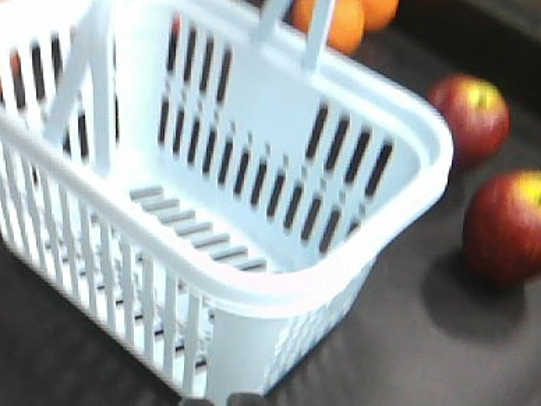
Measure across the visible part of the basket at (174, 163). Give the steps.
Actual size ≈ 23.9 cm
Opposite edges: (26, 261), (339, 54)
Size in the image = √((339 - 26)² + (261 - 54)²) = 375 px
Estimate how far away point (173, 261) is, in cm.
31.3
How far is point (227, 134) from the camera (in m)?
0.50
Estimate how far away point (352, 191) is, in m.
0.46
